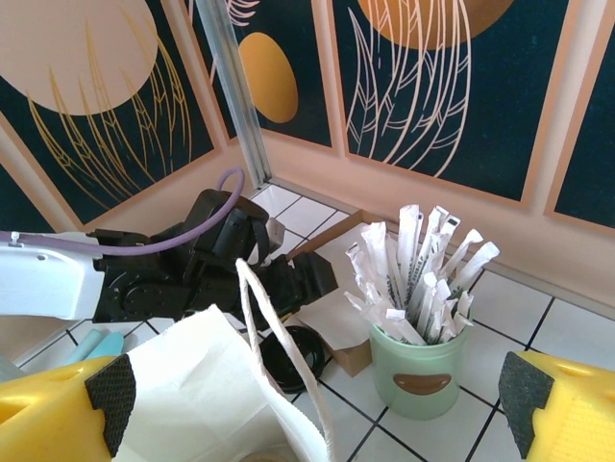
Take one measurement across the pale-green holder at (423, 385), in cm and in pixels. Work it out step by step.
Actual size: about 9.1 cm
Edges: (374, 372), (458, 374)
Apparent size = sqrt((458 - 374)^2 + (374 - 372)^2) = 84 px
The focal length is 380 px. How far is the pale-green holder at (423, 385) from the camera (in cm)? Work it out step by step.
Depth = focal length * actual size / apparent size = 380 * 9.1 / 84 = 41.2 cm
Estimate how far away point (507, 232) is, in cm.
57.5
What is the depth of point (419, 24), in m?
0.486
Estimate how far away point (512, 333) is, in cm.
50.7
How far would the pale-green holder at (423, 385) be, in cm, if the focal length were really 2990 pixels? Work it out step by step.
Depth = focal length * actual size / apparent size = 2990 * 9.1 / 84 = 323.9 cm
